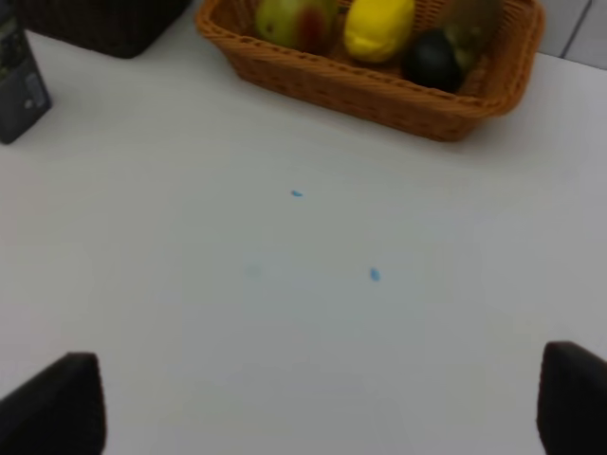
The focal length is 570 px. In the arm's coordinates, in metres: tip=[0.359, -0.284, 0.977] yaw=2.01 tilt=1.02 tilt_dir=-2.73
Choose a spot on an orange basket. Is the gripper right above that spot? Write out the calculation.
Orange basket: pixel (360, 90)
Spot straight below the gripper: below the image
Error right in the image: about 0.054 m
Error up in the image: about 0.344 m
Image right, in the arm's axes = (cos(yaw), sin(yaw)) = (cos(2.01), sin(2.01)) = (-0.425, 0.905)
Image up, in the arm's axes = (-sin(yaw), cos(yaw)) = (-0.905, -0.425)
Move = error right * image right + error up * image up = 0.054 * (-0.425, 0.905) + 0.344 * (-0.905, -0.425) = (-0.334, -0.097) m
Target = tip + move = (0.359, -0.284) + (-0.334, -0.097) = (0.025, -0.381) m
Distance to move = sqrt((-0.334)^2 + (-0.097)^2) = 0.348 m
Lined up (within 0.02 m)? 0.348 >= 0.02, so no
